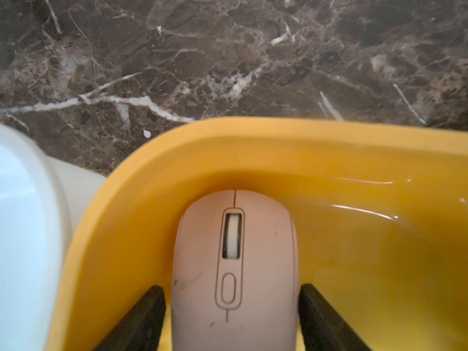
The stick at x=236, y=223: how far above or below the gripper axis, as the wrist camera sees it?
not in view
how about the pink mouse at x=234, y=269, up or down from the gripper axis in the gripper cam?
up
